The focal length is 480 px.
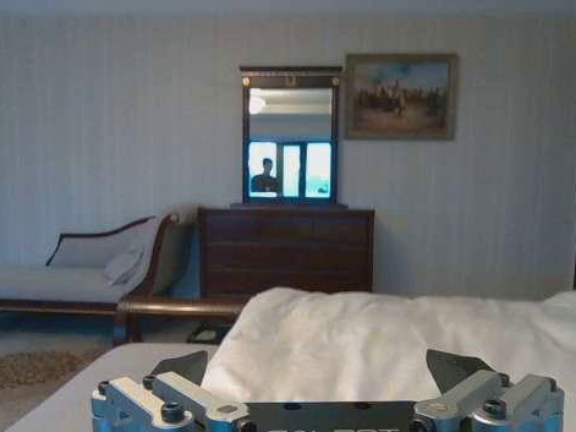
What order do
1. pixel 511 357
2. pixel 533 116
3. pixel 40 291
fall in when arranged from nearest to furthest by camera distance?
1. pixel 511 357
2. pixel 40 291
3. pixel 533 116

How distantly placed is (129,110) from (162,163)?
455 mm

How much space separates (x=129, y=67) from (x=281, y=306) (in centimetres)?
280.8

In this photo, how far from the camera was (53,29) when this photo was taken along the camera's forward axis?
3.644 metres

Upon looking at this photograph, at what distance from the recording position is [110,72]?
3.637 metres

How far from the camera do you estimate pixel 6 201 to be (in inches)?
146.41

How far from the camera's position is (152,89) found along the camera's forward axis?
11.902 ft

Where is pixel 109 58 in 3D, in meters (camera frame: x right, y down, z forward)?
(-1.315, -1.157, 3.633)

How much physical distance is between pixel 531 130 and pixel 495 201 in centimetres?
56.2

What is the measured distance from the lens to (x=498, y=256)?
3.558 m

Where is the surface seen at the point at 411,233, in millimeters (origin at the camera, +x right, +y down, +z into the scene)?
(915, 129, 3584)

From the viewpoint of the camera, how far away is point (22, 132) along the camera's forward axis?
12.109 feet

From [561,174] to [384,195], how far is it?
50.91 inches

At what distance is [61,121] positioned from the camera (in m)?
3.673

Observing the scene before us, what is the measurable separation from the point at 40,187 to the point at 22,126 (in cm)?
47.4

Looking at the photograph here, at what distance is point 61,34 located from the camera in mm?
3643

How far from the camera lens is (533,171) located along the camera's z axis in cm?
352.2

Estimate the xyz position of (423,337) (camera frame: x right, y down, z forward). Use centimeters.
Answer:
(32.6, 29.1, 114.1)

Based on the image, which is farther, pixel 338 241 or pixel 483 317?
pixel 338 241

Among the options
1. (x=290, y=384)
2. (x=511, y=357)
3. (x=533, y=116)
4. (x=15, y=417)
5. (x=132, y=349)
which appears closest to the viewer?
(x=290, y=384)

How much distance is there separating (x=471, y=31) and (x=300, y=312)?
2.913 m

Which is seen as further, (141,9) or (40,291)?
(141,9)

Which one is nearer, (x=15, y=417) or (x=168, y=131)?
(x=15, y=417)
